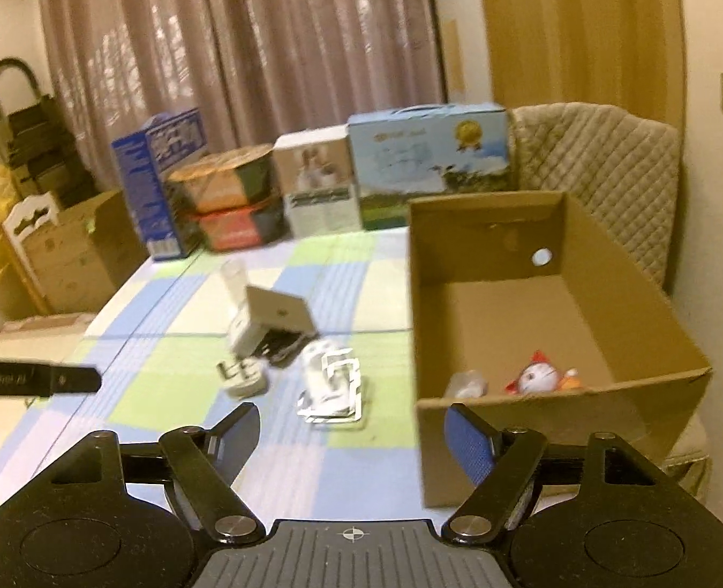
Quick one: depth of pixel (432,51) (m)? 1.35
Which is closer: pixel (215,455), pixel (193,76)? pixel (215,455)
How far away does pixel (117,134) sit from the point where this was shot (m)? 1.62
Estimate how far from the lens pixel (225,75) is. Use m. 1.43
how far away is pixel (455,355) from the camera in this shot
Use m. 0.44
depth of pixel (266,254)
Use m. 0.72
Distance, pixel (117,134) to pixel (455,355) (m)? 1.98
